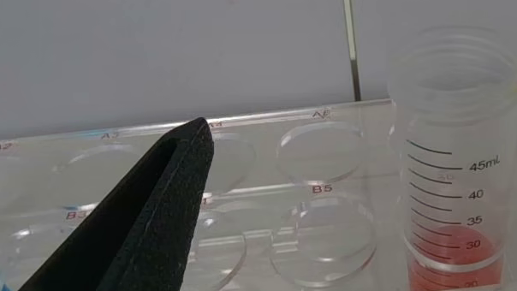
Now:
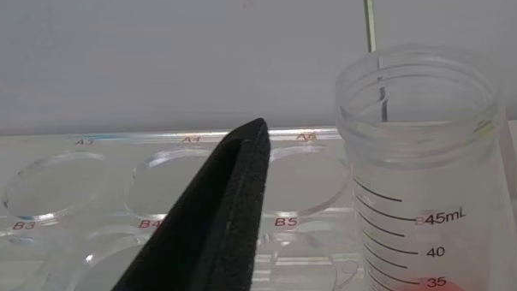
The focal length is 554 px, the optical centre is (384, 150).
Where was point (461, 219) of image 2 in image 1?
[497, 165]
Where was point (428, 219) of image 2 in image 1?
[472, 167]
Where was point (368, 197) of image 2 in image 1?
[419, 153]
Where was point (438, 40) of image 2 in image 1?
[412, 19]
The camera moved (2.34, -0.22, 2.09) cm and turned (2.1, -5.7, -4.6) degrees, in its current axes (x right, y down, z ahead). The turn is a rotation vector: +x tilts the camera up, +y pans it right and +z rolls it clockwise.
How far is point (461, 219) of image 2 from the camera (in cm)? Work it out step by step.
In image 1: (497, 165)
Lens distortion: small
Corrected for the turn = (497, 165) rotated by (-2.1, 5.7, 4.6) degrees = (554, 198)
Parallax in x = 554 - 461 = 93 px
Pixels from centre = 554 - 384 = 170 px
Depth = (focal length * move right - pixels from centre * move ahead) / parallax = (554 * 2.34 - 170 * 2.09) / 93 = (1296.36 - 355.3) / 93 = 941.06 / 93 = 10.1 cm
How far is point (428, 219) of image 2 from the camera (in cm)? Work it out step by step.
In image 1: (472, 167)
Lens distortion: small
Corrected for the turn = (472, 167) rotated by (-2.1, 5.7, 4.6) degrees = (527, 197)
Parallax in x = 527 - 428 = 99 px
Pixels from centre = 527 - 384 = 143 px
Depth = (focal length * move right - pixels from centre * move ahead) / parallax = (554 * 2.34 - 143 * 2.09) / 99 = (1296.36 - 298.87) / 99 = 997.49 / 99 = 10.1 cm
